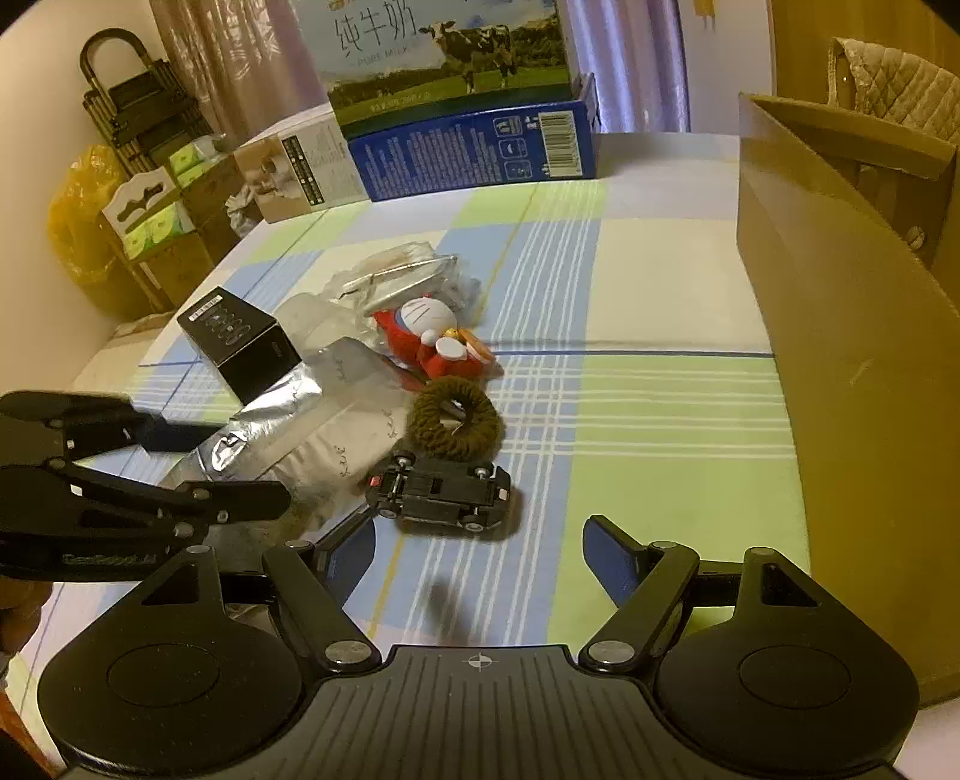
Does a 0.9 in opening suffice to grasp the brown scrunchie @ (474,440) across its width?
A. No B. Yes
A.
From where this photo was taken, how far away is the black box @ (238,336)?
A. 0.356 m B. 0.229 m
B.
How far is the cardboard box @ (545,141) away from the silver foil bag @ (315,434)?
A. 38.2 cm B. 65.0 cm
A.
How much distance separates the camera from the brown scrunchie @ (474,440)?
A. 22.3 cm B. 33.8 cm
A.
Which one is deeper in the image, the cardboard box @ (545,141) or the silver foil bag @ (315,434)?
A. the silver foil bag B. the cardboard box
B.
